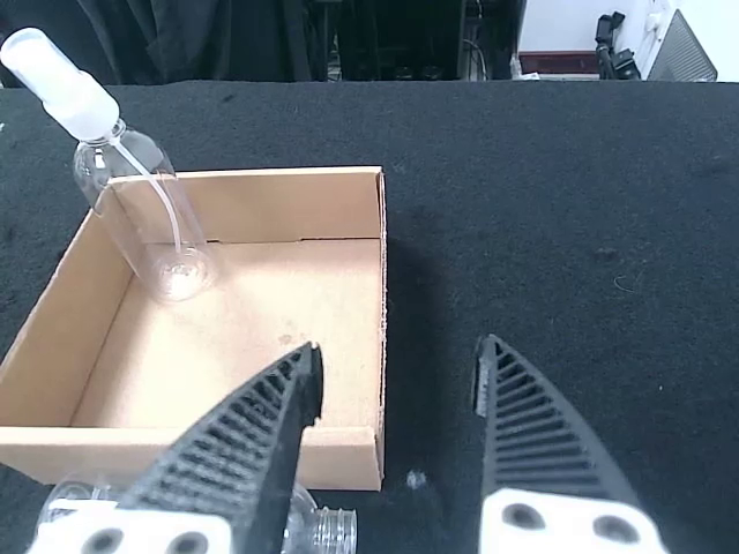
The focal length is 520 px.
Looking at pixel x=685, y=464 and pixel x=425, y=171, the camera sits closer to pixel x=685, y=464.
